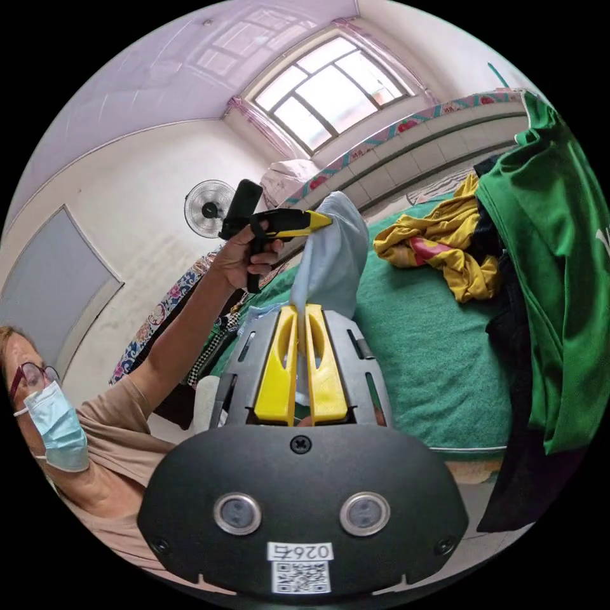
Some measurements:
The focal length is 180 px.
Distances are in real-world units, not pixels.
1. How far do you reckon the spot at pixel (430, 251) is from the spot at pixel (169, 254)?
Somewhere around 2204 mm.
2. does the spot at pixel (158, 309) sit closer to the lens than the spot at pixel (169, 254) does
Reply YES or NO.
YES.
3. So how far away from us is the spot at pixel (438, 301) in this picture?
The camera is 350 mm from the spot at pixel (438, 301).
4. What's the as-the-crow-flies distance from the spot at pixel (399, 173) to the spot at pixel (427, 427)?
That's roughly 1720 mm.
5. I'd like the distance from the camera to the spot at pixel (181, 233).
Estimated at 1675 mm.
